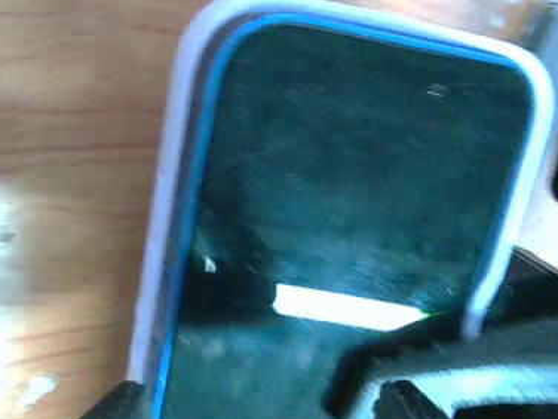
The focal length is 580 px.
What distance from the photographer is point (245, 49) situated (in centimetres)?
9.2

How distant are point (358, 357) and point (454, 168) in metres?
0.043

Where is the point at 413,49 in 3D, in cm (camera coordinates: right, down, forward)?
(2.3, -2.7, 10.1)

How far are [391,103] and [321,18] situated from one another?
0.020 metres

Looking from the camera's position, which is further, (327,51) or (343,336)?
(343,336)

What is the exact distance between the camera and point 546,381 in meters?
0.126

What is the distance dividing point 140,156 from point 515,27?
0.182 metres

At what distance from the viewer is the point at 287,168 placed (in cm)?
10.1

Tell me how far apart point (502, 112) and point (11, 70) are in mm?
87

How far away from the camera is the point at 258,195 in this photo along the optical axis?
102mm

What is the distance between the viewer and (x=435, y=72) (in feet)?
0.340

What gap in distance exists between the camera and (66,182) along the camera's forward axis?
0.103 m

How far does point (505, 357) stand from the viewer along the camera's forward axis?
0.410 ft

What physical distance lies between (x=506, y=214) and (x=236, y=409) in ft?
0.221

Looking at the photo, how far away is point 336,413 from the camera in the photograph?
12.2 centimetres

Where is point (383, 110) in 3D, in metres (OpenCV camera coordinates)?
(0.018, -0.017, 0.103)

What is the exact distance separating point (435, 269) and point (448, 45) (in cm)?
4.4

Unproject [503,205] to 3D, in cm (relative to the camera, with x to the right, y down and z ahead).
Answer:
(4.5, -0.1, 11.9)

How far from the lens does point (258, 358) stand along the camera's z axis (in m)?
0.114

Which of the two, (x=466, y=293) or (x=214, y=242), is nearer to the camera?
(x=214, y=242)
